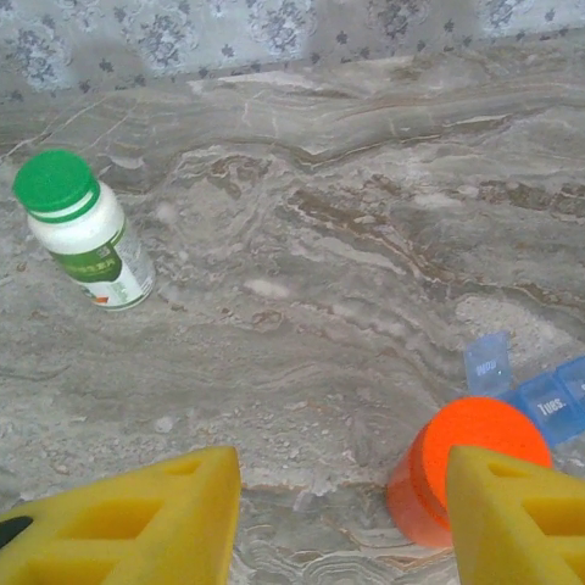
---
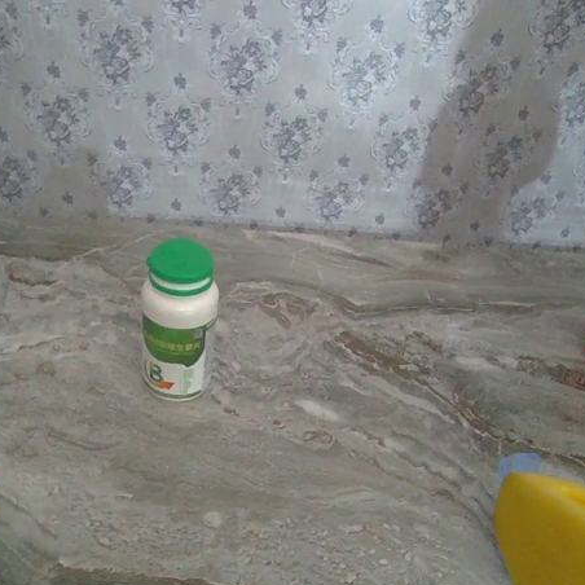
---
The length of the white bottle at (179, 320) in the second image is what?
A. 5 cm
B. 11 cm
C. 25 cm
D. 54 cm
B. 11 cm
